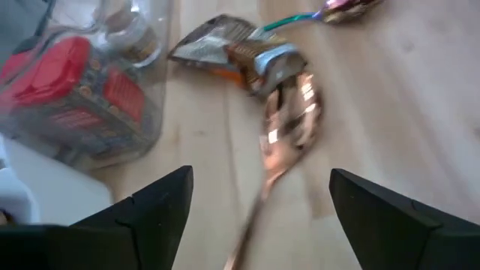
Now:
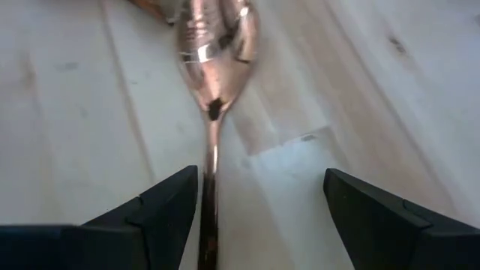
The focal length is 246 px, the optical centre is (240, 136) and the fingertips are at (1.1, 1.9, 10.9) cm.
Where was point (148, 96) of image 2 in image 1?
[245, 160]
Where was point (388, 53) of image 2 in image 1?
[465, 138]
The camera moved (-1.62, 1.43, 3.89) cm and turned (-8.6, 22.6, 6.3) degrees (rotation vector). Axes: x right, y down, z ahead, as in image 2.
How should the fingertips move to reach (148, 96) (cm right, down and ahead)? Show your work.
In image 1: (245, 160)
Lens distortion: small
Corrected for the turn = (245, 160) rotated by (8.6, -22.6, -6.3) degrees = (144, 128)
Parallax in y = 128 - 96 = 32 px
Pixels from centre = 128 - 136 = -8 px
Depth = (focal length × move down - pixels from centre × move ahead) / parallax = (246 × 1.43 - (-8) × 3.89) / 32 = (351.78 - (-31.12)) / 32 = 382.9 / 32 = 12.0 cm
Right of the camera = (x - centre x) × depth / focal length = (148 - 240) × 12.0 / 246 = -4.5 cm
Down from the camera = (y - centre y) × depth / focal length = (96 - 136) × 12.0 / 246 = -2.0 cm
Offset = (right, down, depth) - fingertips = (-4.5, -2.0, 12.0) - (1.1, 1.9, 10.9) = (-5.6, -3.9, 1.1) cm
Between the fingers? no
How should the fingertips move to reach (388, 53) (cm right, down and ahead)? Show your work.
In image 1: (465, 138)
Lens distortion: small
Corrected for the turn = (465, 138) rotated by (8.6, -22.6, -6.3) degrees = (328, 89)
Parallax in x = 328 - 388 = -60 px
Pixels from centre = 328 - 240 = 88 px
Depth = (focal length × move right - pixels from centre × move ahead) / parallax = (246 × (-1.62) - 88 × 3.89) / (-60) = (-398.52 - 342.32) / (-60) = -740.84 / (-60) = 12.3 cm
Right of the camera = (x - centre x) × depth / focal length = (388 - 240) × 12.3 / 246 = 7.4 cm
Down from the camera = (y - centre y) × depth / focal length = (53 - 136) × 12.3 / 246 = -4.2 cm
Offset = (right, down, depth) - fingertips = (7.4, -4.2, 12.3) - (1.1, 1.9, 10.9) = (6.3, -6.1, 1.4) cm
Between the fingers? no
